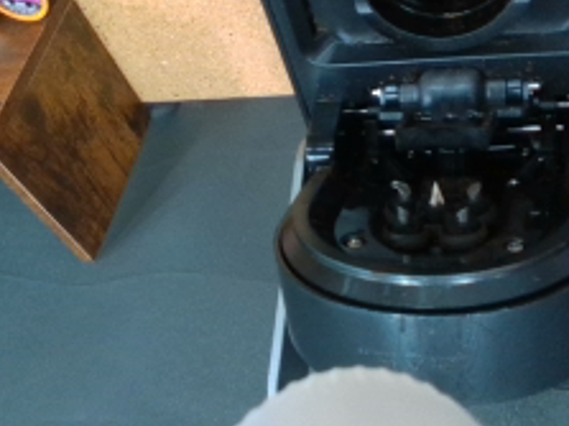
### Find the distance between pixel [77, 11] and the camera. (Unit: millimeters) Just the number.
673

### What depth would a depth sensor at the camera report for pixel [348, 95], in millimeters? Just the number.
297

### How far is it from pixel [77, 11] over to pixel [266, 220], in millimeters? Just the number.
242

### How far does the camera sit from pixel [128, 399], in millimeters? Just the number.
567

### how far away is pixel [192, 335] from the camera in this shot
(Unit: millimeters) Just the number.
585

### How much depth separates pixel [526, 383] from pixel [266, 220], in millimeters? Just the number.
412

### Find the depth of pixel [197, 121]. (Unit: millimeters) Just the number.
731

